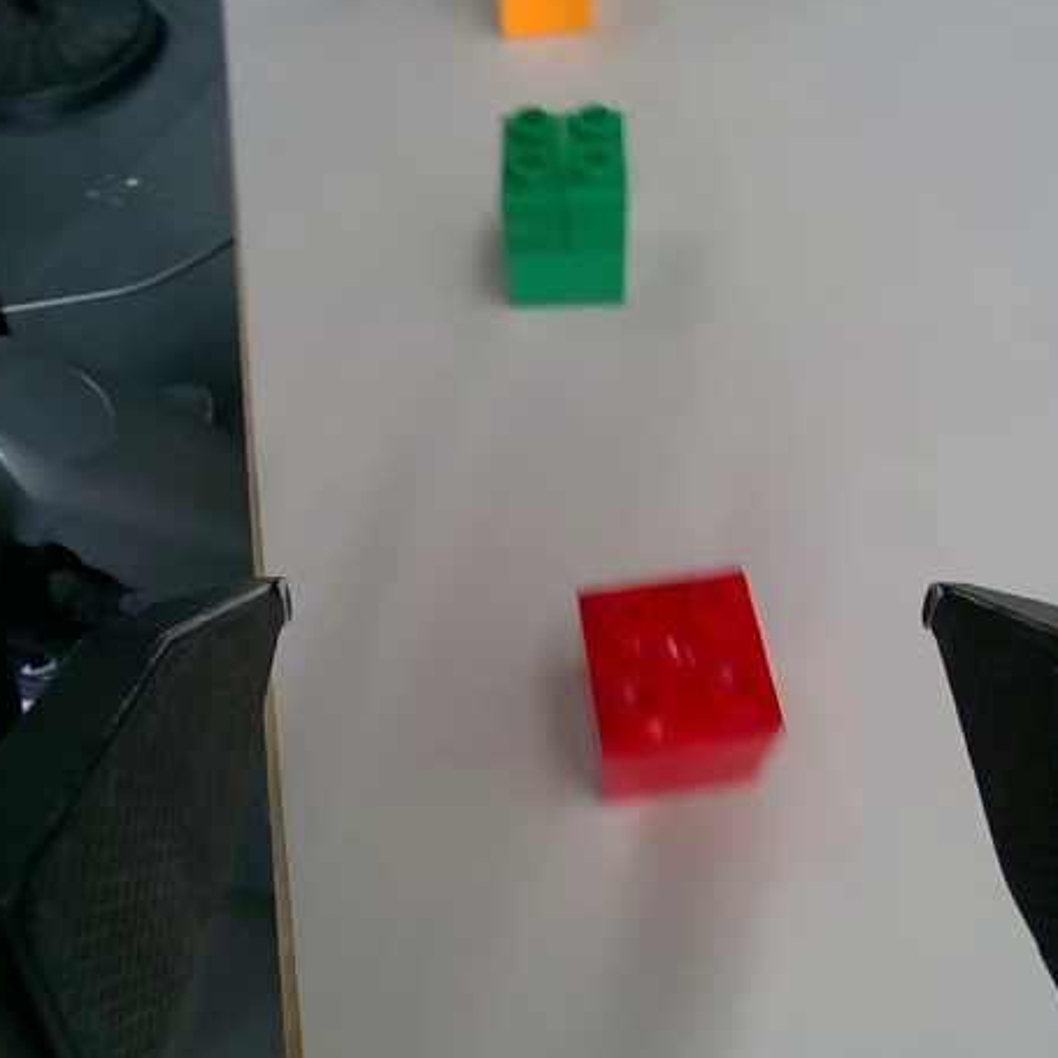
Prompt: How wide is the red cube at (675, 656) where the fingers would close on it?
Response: I'd estimate 3.2 cm.

